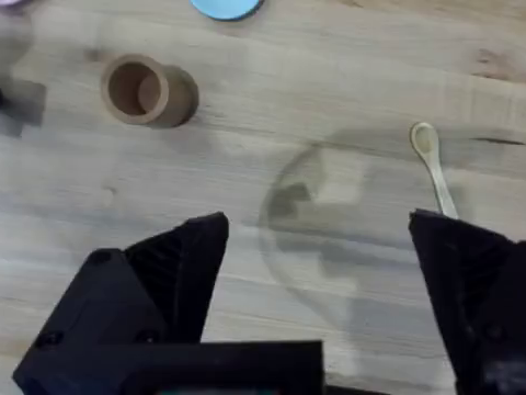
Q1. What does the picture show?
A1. A black gripper is above a light wooden surface with a brown cup lying on its side, a small pale spoon, and part of a blue object at the top edge.

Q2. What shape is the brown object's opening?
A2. Round

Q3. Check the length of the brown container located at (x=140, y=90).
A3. About 8.4 centimetres.

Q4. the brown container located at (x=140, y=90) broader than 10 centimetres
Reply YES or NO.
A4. NO.

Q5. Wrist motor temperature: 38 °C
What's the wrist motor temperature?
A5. The wrist motor temperature is 38 °C.

